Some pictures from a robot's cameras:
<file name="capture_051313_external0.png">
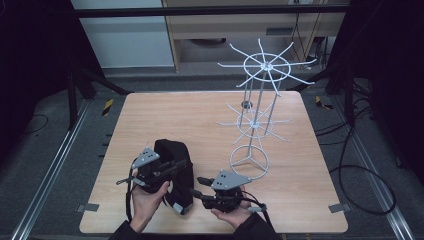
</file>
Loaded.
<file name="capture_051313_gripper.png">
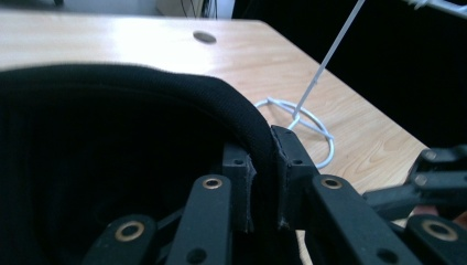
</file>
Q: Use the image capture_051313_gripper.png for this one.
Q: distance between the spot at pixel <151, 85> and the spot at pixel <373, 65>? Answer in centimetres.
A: 127.5
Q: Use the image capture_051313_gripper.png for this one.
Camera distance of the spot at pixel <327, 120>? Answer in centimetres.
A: 41.0
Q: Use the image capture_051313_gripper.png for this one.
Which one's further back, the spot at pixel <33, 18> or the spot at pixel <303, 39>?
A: spot at pixel <303, 39>
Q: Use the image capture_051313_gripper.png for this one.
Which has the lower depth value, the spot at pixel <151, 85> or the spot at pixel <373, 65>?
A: spot at pixel <151, 85>
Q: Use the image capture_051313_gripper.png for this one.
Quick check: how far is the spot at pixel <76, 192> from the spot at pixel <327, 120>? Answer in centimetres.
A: 37.0
